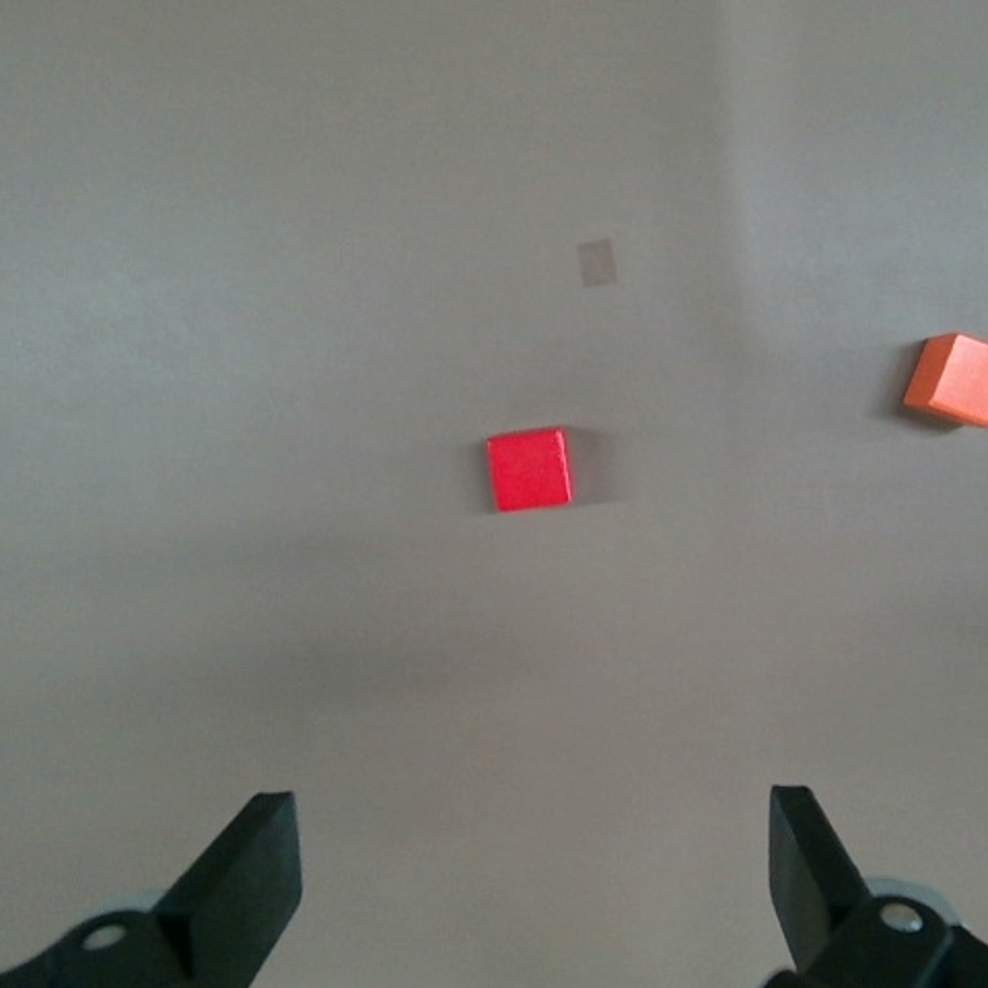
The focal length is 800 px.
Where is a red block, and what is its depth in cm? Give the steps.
Location: (530, 462)
Edges: (490, 474), (569, 464)
Span in pixels = √((569 − 490)² + (474 − 464)²) = 80 px
Actual span ≈ 5.3 cm
Depth = focal length × actual span / span in pixels = 800 × 5.3 / 80 = 53.0 cm
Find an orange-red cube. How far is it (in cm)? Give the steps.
Location: (964, 381)
Edges: (951, 417), (979, 340)
Span in pixels = √((979 − 951)² + (417 − 340)²) = 82 px
Actual span ≈ 5.1 cm
Depth = focal length × actual span / span in pixels = 800 × 5.1 / 82 = 49.8 cm
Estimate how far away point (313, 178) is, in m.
0.539
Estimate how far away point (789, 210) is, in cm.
53.8
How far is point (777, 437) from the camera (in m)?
0.561
